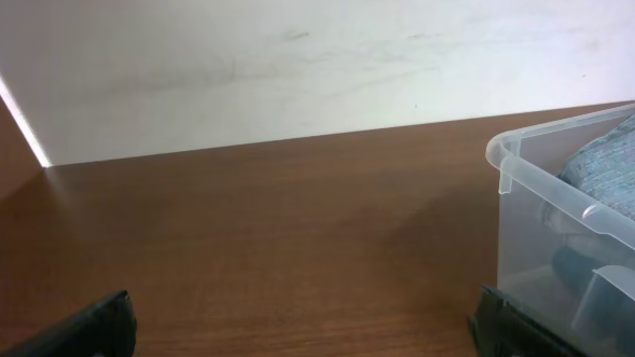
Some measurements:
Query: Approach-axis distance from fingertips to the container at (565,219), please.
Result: 0.088 m
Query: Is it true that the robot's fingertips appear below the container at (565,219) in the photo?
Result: yes
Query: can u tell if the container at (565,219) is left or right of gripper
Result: right
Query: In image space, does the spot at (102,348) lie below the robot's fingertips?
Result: yes
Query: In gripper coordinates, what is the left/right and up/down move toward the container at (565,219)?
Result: 0.139 m to the right and 0.027 m down
